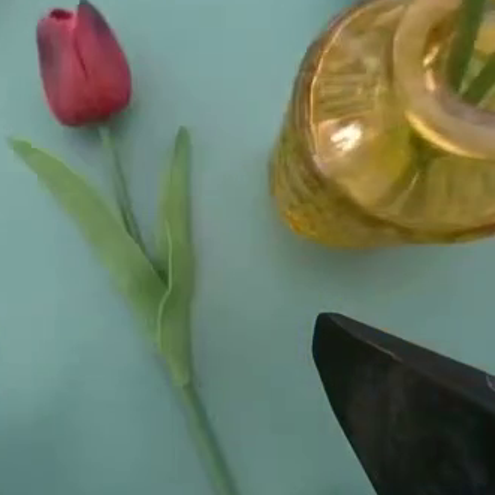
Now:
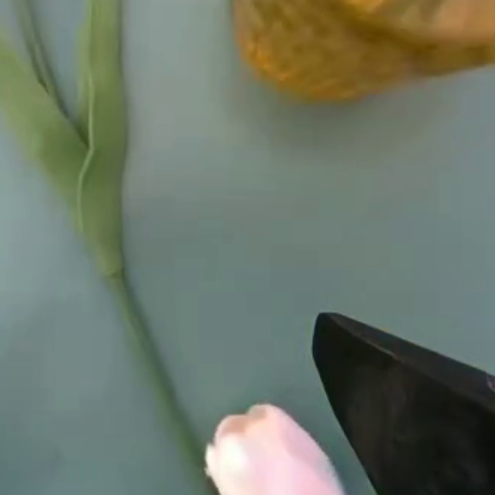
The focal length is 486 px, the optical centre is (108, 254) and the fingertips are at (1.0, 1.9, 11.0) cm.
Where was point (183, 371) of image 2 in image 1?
[243, 468]
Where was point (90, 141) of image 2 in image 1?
[169, 281]
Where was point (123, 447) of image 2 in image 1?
out of view
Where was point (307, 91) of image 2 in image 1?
[330, 244]
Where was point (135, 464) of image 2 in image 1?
out of view
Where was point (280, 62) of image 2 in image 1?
[310, 224]
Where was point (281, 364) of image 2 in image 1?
[329, 464]
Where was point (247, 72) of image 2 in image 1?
[287, 230]
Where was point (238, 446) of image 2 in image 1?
out of view
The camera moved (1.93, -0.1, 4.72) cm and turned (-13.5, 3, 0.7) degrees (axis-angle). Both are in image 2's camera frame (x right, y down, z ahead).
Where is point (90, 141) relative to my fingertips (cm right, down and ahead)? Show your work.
In image 1: (169, 281)
Lens distortion: small
Corrected for the turn = (169, 281) rotated by (13.5, -3, -0.7) degrees = (144, 165)
Disparity in x = 144 − 90 = 54 px
Pixels from centre = 144 − 108 = 36 px
Depth = (focal length × move right − pixels from centre × move ahead) / disparity = (486 × 1.93 − 36 × 4.72) / 54 = (937.98 − 169.92) / 54 = 768.06 / 54 = 14.2 cm
Right of the camera = (x − centre x) × depth / focal length = (90 − 108) × 14.2 / 486 = -0.5 cm
Down from the camera = (y − centre y) × depth / focal length = (141 − 254) × 14.2 / 486 = -3.3 cm
Offset = (right, down, depth) − fingertips = (-0.5, -3.3, 14.2) − (1.0, 1.9, 11.0) = (-1.5, -5.2, 3.2) cm
Between the fingers? no
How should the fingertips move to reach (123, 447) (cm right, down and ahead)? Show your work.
In image 1: out of view, so can't triangulate
Depth by eye ≈ 16.2 cm
Right of the camera = (x − centre x) × depth / focal length = (123 − 108) × 16.2 / 486 = 0.5 cm
Down from the camera = (y − centre y) × depth / focal length = (447 − 254) × 16.2 / 486 = 6.4 cm
Offset = (right, down, depth) − fingertips = (0.5, 6.4, 16.2) − (1.0, 1.9, 11.0) = (-0.5, 4.5, 5.2) cm
Between the fingers? no
